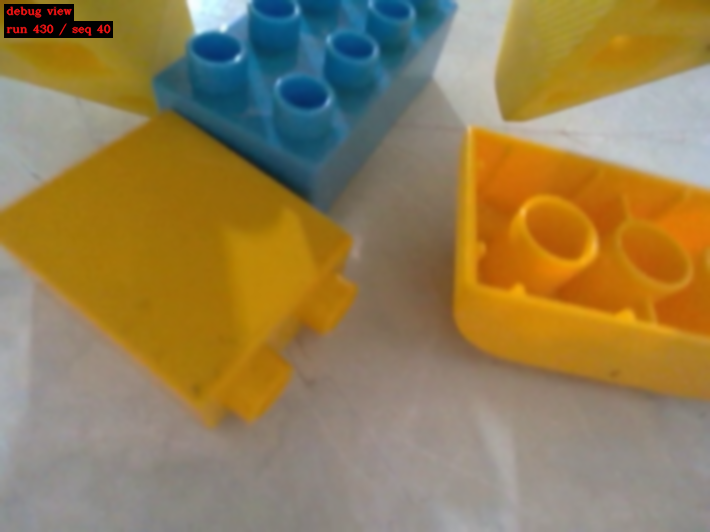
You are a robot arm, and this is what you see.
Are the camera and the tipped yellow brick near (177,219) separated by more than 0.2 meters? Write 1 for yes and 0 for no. 0
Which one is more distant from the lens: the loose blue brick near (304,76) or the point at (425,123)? The point at (425,123).
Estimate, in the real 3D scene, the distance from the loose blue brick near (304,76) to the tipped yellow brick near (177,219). About 0.029 meters.
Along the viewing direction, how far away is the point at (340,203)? About 0.087 meters.
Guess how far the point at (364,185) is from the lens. About 0.091 meters.
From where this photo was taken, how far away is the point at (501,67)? About 0.091 meters.
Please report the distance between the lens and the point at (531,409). About 0.073 meters.
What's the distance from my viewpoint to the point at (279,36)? About 0.073 meters.
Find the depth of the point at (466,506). About 0.064 meters.
